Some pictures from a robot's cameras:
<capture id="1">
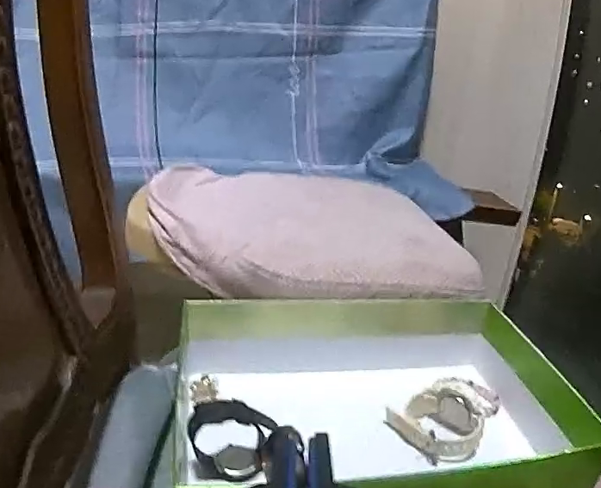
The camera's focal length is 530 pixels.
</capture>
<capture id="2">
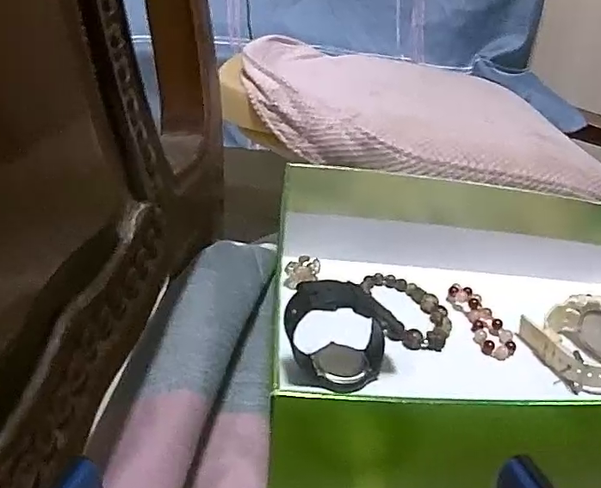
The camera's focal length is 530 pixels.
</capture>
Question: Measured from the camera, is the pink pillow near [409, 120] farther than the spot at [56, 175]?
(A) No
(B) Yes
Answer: B

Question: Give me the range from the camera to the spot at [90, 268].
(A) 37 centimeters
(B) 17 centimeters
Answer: B

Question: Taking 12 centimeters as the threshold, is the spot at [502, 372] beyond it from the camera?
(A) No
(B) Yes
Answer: B

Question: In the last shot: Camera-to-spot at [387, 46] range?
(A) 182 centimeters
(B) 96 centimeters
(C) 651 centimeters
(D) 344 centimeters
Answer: B

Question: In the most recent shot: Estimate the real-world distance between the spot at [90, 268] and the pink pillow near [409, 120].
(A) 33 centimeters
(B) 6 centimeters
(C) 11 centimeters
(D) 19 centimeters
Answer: A

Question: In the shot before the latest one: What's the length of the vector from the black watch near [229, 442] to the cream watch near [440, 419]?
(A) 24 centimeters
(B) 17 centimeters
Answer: B

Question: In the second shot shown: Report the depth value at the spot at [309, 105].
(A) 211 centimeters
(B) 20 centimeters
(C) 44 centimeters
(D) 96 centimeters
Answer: C

